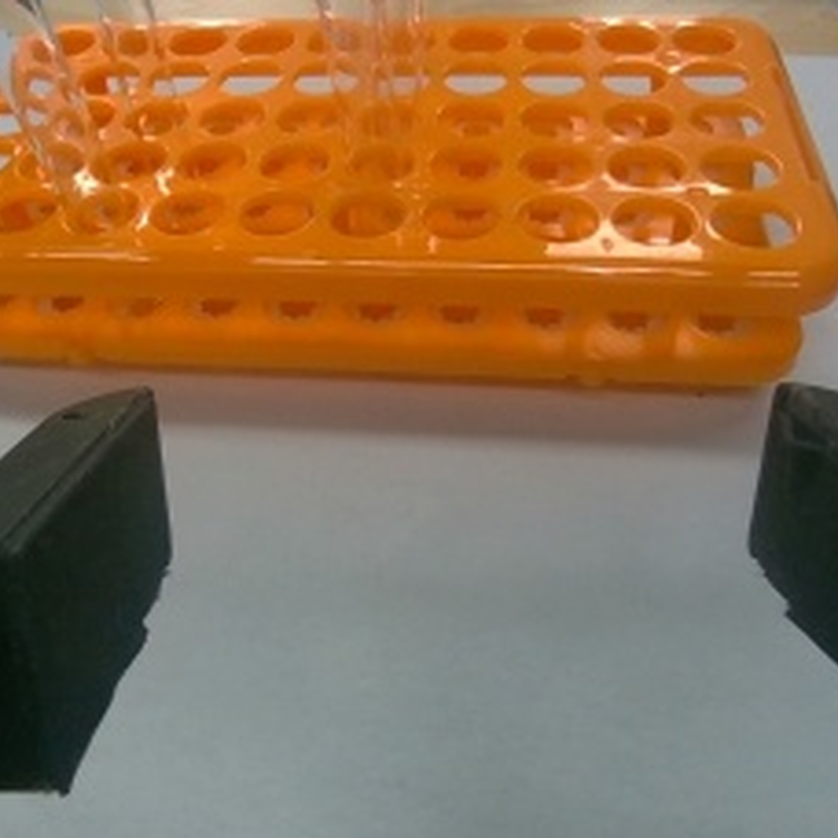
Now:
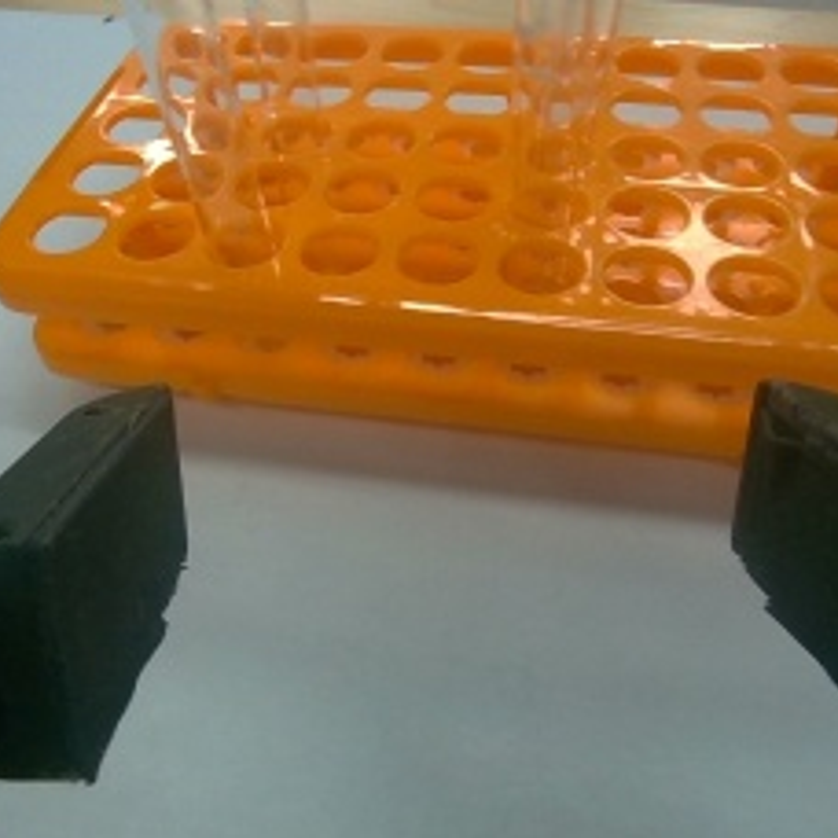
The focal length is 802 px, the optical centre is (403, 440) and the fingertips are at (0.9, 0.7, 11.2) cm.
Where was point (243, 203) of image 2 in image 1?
[101, 180]
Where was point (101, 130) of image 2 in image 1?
out of view
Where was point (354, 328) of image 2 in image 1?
[208, 282]
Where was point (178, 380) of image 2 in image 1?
[54, 348]
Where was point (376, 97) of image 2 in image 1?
[230, 84]
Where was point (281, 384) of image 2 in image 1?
[150, 343]
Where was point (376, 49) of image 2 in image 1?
[232, 44]
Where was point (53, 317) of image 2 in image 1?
out of view
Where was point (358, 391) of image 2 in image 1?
[222, 344]
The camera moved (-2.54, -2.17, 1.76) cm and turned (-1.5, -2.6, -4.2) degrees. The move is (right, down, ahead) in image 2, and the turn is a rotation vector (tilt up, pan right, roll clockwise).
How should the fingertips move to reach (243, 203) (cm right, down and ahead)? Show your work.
Match in image 1: (101, 180)
Lens distortion: small
Without the rotation = (101, 180) rotated by (1.5, 2.6, 4.2) degrees = (160, 141)
Shift in x = 160 − 243 = -83 px
Pixels from centre = 160 − 403 = -243 px
Depth = (focal length × move right − pixels from centre × move ahead) / shift = (802 × (-2.54) − (-243) × 1.76) / (-83) = (-2037.08 − (-427.68)) / (-83) = -1609.4 / (-83) = 19.4 cm
Right of the camera = (x − centre x) × depth / focal length = (243 − 403) × 19.4 / 802 = -3.9 cm
Down from the camera = (y − centre y) × depth / focal length = (203 − 440) × 19.4 / 802 = -5.7 cm
From the fingertips = (right, down, depth) − fingertips = (-3.9, -5.7, 19.4) − (0.9, 0.7, 11.2) = (-4.8, -6.4, 8.2) cm
Would the fingertips close on that exact spot? no
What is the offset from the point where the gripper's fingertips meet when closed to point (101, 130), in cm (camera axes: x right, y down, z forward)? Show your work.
Match in image 1: out of view, so can't triangulate
Depth by eye ≈ 21.8 cm
Right of the camera = (x − centre x) × depth / focal length = (101 − 403) × 21.8 / 802 = -8.2 cm
Down from the camera = (y − centre y) × depth / focal length = (130 − 440) × 21.8 / 802 = -8.4 cm
From the fingertips = (right, down, depth) − fingertips = (-8.2, -8.4, 21.8) − (0.9, 0.7, 11.2) = (-9.1, -9.1, 10.6) cm
Would the fingertips close on that exact spot? no
